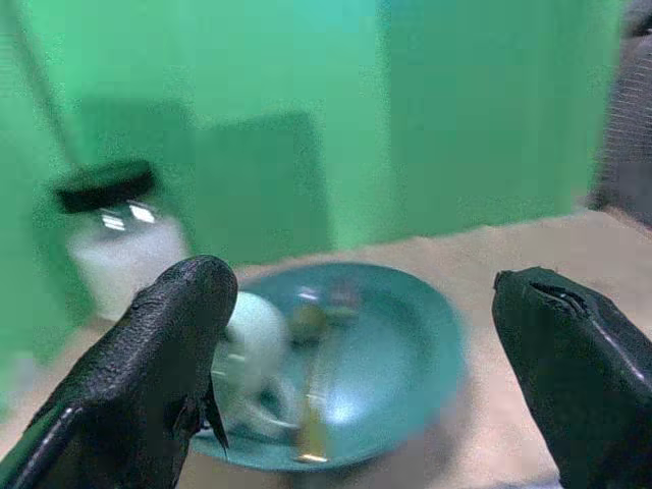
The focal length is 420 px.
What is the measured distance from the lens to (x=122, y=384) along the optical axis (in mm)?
59

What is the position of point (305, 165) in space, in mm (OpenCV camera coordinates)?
(-26, -87, 462)

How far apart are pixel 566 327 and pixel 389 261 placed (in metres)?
0.394

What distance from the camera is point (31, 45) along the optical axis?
0.405 m

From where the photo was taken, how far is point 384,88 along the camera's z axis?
0.435 metres

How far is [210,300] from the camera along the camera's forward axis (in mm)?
88

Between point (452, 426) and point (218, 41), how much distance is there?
39.5 centimetres

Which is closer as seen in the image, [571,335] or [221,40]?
[571,335]

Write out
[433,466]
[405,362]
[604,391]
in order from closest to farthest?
1. [604,391]
2. [433,466]
3. [405,362]

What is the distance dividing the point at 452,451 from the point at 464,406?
0.035 metres

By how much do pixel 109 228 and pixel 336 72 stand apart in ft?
0.881

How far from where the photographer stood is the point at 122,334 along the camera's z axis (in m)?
0.067

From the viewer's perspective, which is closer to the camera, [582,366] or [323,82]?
[582,366]

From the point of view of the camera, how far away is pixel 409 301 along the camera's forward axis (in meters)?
0.356

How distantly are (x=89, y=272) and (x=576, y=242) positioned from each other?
1.624ft

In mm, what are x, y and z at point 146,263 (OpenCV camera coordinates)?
(-176, 18, 405)

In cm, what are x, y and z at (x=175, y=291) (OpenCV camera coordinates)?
(-2.8, 0.9, 7.8)

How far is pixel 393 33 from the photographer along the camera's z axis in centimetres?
41.4

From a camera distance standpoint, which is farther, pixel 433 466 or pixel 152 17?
pixel 152 17

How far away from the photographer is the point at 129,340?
0.215 feet

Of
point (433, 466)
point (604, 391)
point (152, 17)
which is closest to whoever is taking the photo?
point (604, 391)

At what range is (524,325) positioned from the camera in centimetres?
8.7

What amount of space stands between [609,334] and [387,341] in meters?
0.272
